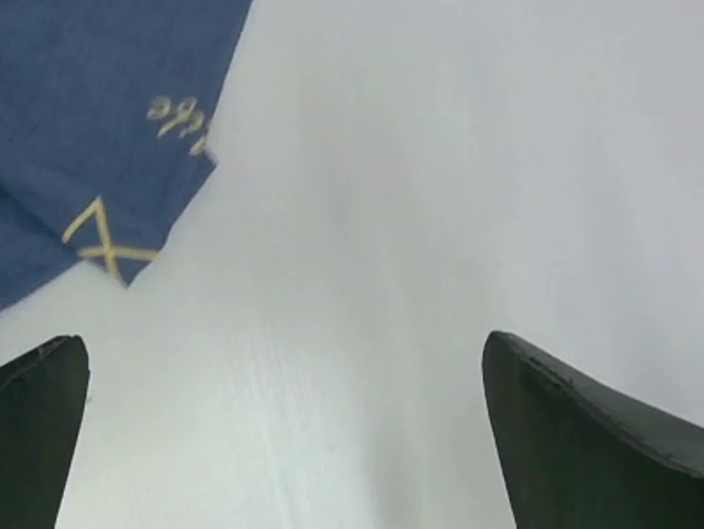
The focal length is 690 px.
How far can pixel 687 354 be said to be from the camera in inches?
24.18

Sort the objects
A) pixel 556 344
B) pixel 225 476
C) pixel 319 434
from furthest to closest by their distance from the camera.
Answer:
pixel 556 344
pixel 319 434
pixel 225 476

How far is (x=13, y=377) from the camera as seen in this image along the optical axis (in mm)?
108

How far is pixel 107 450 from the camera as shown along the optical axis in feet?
1.25

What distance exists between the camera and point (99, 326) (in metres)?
0.39

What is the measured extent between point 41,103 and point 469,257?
311 millimetres

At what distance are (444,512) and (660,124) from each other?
1.289 feet

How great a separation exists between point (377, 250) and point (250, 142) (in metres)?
0.11

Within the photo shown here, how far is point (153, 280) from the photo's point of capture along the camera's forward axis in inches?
16.03

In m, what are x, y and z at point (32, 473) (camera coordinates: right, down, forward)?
(-0.055, 0.036, 0.113)

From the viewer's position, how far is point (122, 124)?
0.40 m

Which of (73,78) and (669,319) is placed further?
(669,319)

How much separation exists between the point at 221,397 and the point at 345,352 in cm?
8.9

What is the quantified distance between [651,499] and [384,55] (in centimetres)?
46.0

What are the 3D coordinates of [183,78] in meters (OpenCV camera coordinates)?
(-0.107, -0.117, 0.427)

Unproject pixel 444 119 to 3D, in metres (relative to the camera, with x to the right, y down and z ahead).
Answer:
(0.068, -0.109, 0.526)

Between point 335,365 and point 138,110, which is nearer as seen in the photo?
point 138,110

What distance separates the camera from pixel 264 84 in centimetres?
45.9

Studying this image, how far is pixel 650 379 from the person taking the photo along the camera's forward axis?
0.59 meters

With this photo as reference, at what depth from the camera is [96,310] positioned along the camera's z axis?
390mm

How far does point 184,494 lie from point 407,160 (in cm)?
27.3

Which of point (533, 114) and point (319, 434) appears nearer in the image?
point (319, 434)

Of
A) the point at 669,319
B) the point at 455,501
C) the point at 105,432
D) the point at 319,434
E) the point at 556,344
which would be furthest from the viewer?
the point at 669,319
